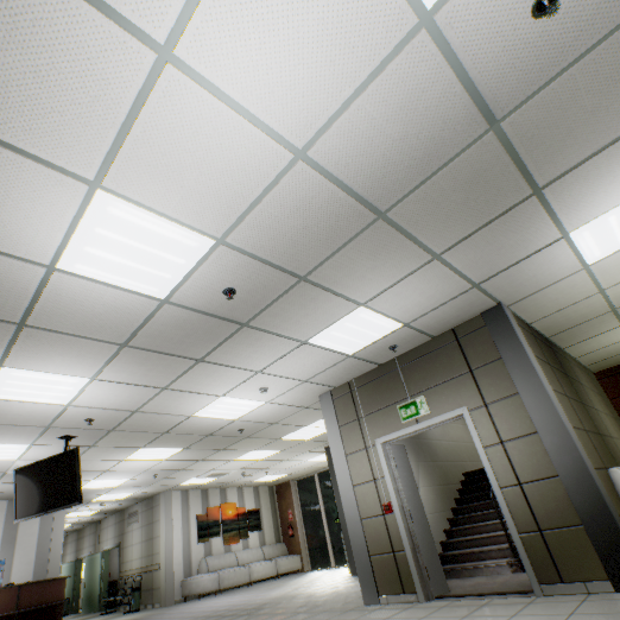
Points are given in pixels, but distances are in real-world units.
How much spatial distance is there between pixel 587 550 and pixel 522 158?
397 centimetres

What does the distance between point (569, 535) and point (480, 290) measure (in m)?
2.87

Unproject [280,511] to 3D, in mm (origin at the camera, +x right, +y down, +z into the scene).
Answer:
(-1227, 8350, 15056)

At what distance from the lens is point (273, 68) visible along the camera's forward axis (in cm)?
224

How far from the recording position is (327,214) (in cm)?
326

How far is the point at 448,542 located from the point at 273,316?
19.0ft

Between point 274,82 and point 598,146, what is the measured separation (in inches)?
106

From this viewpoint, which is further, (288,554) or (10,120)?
(288,554)

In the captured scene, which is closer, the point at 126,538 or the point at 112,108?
the point at 112,108

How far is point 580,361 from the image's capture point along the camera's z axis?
8389mm

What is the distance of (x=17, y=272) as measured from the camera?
10.0ft

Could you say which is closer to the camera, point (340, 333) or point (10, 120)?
point (10, 120)

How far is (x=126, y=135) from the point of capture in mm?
2374

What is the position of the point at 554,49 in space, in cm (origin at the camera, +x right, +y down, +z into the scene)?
(148, -157, 252)

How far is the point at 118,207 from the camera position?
9.05 feet

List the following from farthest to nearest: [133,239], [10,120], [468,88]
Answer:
[133,239] > [468,88] > [10,120]

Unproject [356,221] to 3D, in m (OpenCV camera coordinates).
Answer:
(0.40, -0.75, 3.40)

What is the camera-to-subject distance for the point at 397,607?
4786 mm

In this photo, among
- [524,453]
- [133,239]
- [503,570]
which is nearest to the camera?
[133,239]

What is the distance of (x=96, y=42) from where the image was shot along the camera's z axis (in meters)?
1.96

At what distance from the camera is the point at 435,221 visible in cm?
362

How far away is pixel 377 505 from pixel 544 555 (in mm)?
2199

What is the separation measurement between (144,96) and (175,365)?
3.46 meters
